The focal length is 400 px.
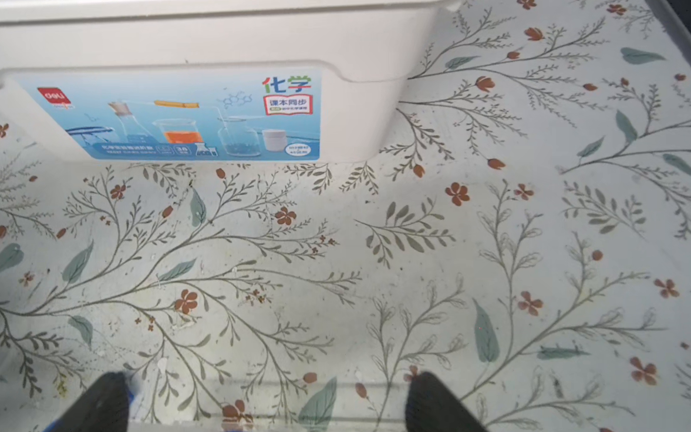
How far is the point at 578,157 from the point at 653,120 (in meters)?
0.069

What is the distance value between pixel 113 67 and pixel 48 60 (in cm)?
3.4

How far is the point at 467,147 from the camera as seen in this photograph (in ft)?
1.079

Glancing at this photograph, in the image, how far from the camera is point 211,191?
29.8 cm

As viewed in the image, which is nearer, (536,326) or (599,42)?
(536,326)

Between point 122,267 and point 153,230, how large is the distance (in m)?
0.032

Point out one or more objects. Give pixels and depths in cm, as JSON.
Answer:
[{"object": "light-blue label", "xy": [171, 119], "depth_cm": 23.7}, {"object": "white bin", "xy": [153, 9], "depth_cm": 14.5}, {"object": "tabletop", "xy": [519, 254], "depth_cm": 29.8}]

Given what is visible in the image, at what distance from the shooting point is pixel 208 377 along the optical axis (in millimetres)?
250

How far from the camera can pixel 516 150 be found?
330mm

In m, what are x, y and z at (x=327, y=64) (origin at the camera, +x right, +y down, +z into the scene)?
(-0.010, -0.074, 0.200)

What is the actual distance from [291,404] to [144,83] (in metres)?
0.199

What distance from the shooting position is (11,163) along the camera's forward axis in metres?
0.293

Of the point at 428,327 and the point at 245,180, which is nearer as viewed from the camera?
the point at 428,327

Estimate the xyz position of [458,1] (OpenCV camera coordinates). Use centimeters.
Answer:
(4.7, -8.6, 17.1)

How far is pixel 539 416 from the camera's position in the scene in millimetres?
261

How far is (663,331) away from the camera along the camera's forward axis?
0.286 metres

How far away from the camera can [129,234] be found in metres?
0.280

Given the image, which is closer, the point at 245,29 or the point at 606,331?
the point at 245,29
